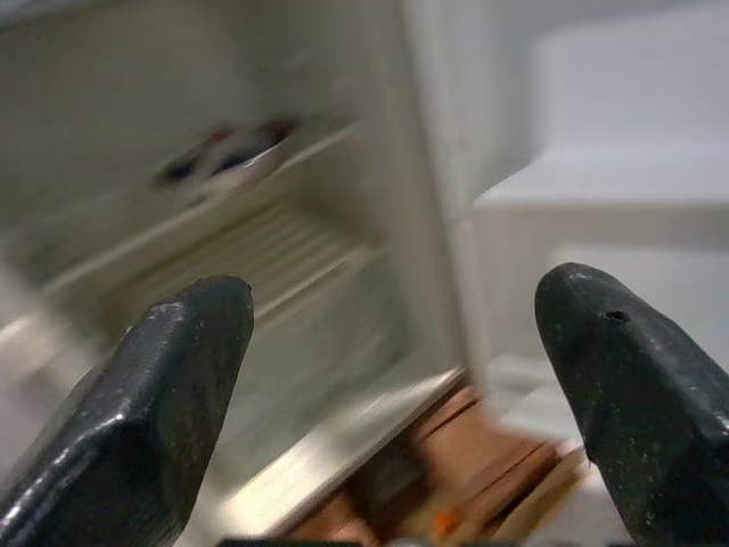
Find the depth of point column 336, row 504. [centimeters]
72

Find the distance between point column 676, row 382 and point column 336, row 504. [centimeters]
75

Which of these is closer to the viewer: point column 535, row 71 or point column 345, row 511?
point column 535, row 71

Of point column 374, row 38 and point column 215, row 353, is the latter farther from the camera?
no

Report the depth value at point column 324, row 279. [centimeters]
64

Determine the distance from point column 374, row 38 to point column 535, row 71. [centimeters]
16

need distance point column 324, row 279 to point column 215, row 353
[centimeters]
56

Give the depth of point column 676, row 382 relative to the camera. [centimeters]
6

